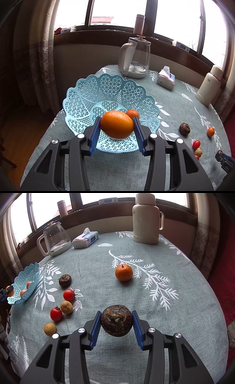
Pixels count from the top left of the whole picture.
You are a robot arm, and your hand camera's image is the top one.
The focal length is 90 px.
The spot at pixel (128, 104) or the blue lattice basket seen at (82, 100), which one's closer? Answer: the blue lattice basket seen at (82, 100)
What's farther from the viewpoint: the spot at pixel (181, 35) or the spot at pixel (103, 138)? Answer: the spot at pixel (181, 35)
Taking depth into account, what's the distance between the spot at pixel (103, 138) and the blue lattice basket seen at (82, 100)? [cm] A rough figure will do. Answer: 11 cm
